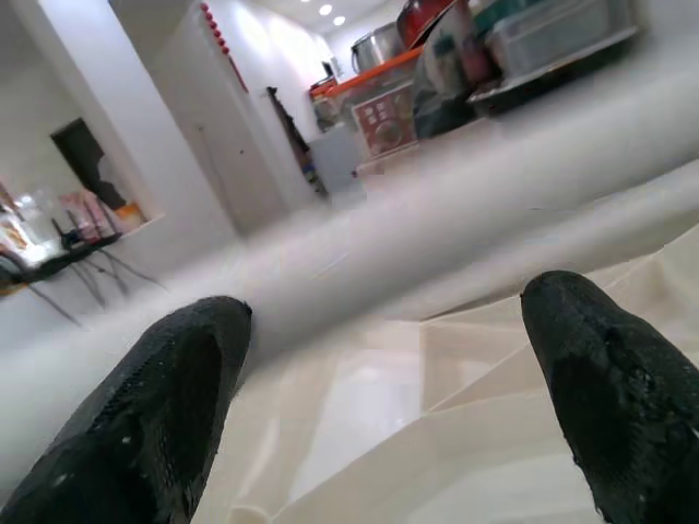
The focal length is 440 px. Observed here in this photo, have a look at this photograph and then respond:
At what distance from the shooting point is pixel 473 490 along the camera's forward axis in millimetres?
225

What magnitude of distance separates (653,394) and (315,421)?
0.308 m

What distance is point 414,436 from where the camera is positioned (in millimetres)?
258

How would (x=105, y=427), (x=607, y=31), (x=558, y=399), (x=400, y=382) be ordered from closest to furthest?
(x=105, y=427)
(x=558, y=399)
(x=400, y=382)
(x=607, y=31)

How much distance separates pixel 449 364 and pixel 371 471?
95mm

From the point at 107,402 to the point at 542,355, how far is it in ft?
0.252

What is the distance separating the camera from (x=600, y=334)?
7.0 centimetres

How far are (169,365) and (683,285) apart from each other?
32.2 cm

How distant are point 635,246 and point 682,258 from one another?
0.035 meters

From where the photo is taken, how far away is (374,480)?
250mm

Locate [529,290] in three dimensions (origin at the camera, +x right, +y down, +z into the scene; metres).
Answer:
(0.040, 0.006, 0.098)

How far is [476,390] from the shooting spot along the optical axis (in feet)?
0.891

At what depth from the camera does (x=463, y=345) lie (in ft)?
1.045

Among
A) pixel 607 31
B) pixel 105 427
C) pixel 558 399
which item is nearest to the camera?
pixel 105 427

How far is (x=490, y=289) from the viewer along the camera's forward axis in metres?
0.361

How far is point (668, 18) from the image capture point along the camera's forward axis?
86.9 cm

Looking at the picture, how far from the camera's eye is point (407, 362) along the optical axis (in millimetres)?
345

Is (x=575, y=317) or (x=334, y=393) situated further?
(x=334, y=393)

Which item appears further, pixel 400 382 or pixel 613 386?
pixel 400 382

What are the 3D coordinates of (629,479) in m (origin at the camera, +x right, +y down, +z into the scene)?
(0.040, 0.030, 0.062)

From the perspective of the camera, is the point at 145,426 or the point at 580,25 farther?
the point at 580,25

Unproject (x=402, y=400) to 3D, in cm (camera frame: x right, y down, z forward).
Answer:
(3.9, 9.4, 30.9)
